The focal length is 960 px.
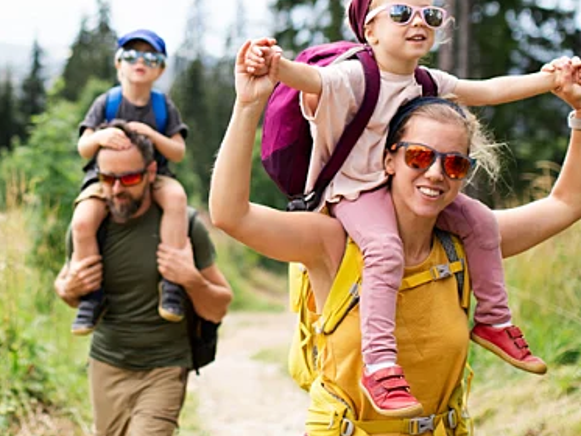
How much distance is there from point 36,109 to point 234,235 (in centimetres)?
1747

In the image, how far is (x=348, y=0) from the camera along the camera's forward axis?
2.81m

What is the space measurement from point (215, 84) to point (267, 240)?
2976 cm

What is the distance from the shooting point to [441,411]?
2.71 meters

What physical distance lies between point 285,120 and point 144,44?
208cm

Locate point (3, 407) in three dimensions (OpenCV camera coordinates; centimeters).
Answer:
(-169, 112, 563)

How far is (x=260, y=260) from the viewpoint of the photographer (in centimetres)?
2496

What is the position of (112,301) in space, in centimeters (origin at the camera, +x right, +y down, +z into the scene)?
(-81, 38, 436)

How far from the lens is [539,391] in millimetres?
6880

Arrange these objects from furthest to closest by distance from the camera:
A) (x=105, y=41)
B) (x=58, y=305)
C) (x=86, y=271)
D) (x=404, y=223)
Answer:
(x=105, y=41), (x=58, y=305), (x=86, y=271), (x=404, y=223)

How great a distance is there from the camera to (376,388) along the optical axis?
246 centimetres

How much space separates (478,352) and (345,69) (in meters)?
5.91

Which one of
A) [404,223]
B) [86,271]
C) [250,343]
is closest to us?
[404,223]

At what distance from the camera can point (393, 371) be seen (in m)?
2.46

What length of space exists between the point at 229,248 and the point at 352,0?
2089 centimetres

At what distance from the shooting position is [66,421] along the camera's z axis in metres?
6.35

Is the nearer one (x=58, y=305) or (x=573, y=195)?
(x=573, y=195)

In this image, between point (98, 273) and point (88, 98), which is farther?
point (88, 98)

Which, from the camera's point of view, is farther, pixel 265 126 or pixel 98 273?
pixel 98 273

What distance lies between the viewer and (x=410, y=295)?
266cm

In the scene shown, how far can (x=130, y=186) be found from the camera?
4260 mm

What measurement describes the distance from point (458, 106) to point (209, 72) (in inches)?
1230

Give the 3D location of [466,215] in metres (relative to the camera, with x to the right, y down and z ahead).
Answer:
(0.49, -0.01, 2.78)
